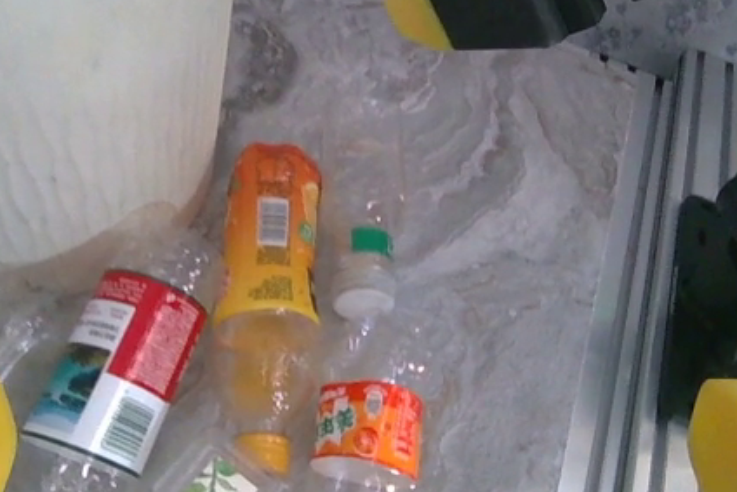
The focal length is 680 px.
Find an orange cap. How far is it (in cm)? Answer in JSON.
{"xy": [268, 449], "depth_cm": 34.5}
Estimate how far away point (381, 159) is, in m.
0.542
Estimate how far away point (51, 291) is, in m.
0.387
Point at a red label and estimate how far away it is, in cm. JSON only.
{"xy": [152, 353], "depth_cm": 34.7}
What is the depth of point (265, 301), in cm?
38.0
